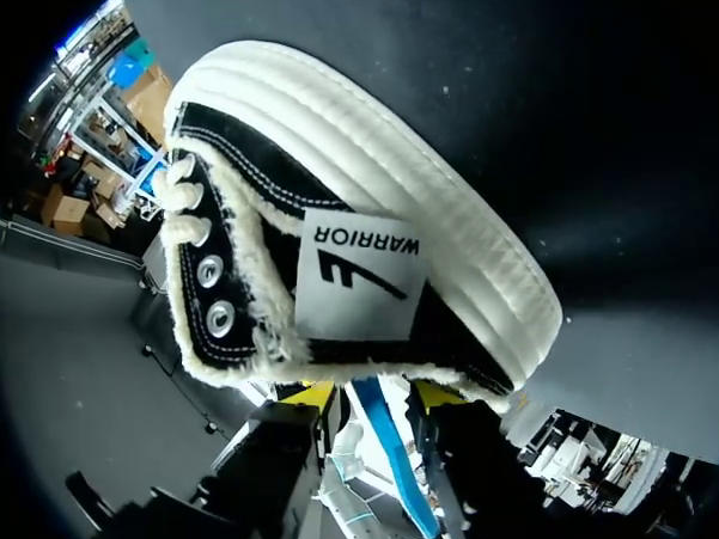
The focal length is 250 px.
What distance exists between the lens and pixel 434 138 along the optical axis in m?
0.069

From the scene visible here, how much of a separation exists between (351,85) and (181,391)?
413.1cm

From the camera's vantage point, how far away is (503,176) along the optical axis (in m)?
0.060

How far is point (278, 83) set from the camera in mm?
68

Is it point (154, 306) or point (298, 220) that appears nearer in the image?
point (298, 220)

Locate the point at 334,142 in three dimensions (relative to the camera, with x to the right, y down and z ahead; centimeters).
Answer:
(-0.8, -3.9, 6.9)

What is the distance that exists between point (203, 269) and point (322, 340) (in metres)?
0.050

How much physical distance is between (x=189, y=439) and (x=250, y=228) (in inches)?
165.14

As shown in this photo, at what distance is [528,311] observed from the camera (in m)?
0.067

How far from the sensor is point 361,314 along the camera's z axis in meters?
0.075

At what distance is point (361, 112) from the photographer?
70mm

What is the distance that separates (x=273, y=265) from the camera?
78 millimetres

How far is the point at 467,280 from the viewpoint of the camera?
0.070 metres

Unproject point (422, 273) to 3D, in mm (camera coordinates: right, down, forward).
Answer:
(19, 1, 74)

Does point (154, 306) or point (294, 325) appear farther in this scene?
point (154, 306)

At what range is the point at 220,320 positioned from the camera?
0.240 feet

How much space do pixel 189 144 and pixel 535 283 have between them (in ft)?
0.460

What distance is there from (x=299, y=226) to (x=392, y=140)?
0.040 m

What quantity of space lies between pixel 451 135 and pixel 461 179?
1.5cm

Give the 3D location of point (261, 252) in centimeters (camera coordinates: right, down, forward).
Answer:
(-3.2, -0.6, 7.7)
